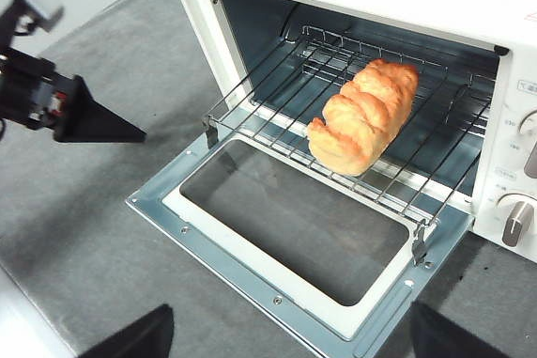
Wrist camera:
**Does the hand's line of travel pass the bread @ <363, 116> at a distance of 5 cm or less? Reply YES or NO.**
NO

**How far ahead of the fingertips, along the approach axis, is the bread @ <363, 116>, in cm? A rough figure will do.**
23

